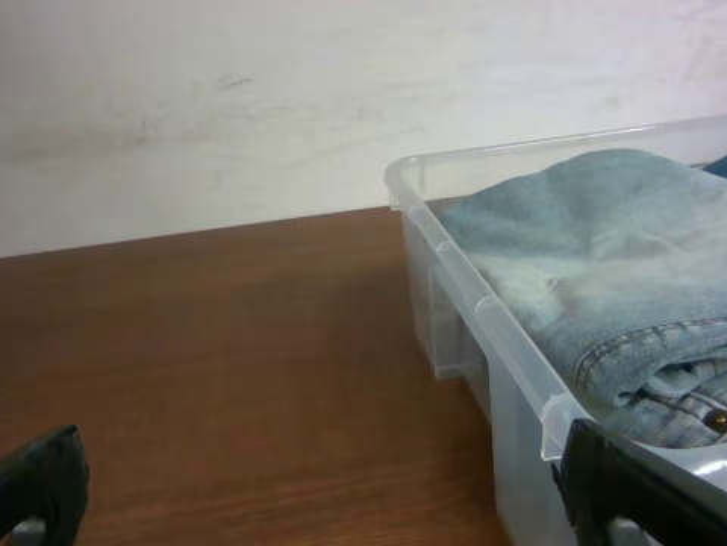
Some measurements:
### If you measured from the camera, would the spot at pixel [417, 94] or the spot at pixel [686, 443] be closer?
spot at pixel [686, 443]

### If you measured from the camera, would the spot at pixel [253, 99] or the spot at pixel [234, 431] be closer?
spot at pixel [234, 431]

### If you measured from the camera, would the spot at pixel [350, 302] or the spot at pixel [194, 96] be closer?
spot at pixel [350, 302]

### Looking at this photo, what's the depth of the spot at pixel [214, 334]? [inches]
16.6

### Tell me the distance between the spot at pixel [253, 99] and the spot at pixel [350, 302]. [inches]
10.8

